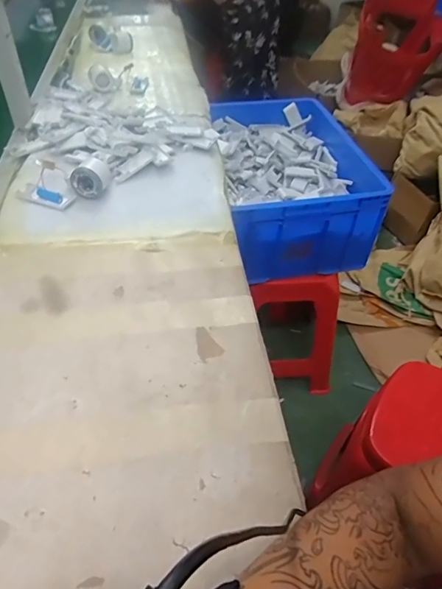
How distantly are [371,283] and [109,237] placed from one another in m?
1.16

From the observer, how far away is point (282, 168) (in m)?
1.15

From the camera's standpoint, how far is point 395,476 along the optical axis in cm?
38.8

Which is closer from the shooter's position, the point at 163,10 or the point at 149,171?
the point at 149,171

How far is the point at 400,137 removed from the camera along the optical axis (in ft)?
6.35

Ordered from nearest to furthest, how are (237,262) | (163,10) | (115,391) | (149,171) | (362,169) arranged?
1. (115,391)
2. (237,262)
3. (149,171)
4. (362,169)
5. (163,10)

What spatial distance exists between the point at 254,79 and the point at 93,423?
182.3cm

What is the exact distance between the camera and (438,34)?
174.8 cm

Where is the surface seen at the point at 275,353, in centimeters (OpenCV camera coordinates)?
(19.2, 20.8, 151.3)

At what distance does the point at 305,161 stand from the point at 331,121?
0.14 meters

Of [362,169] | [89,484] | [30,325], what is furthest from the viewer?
[362,169]

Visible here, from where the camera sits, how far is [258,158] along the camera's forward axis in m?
1.16

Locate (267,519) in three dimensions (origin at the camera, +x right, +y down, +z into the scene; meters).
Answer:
(0.044, 0.214, 0.412)

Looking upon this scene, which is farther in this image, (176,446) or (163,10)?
(163,10)

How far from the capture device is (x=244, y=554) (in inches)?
15.59

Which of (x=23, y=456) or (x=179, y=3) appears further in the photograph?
(x=179, y=3)

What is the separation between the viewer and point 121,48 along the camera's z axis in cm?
132.1

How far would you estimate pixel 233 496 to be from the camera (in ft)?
1.40

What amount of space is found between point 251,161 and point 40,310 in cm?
75.4

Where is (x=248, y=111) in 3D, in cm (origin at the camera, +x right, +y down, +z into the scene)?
(7.9, -52.2, 123.2)

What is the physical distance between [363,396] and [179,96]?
993mm

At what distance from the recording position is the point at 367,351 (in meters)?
1.42

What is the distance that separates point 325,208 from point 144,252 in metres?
0.42
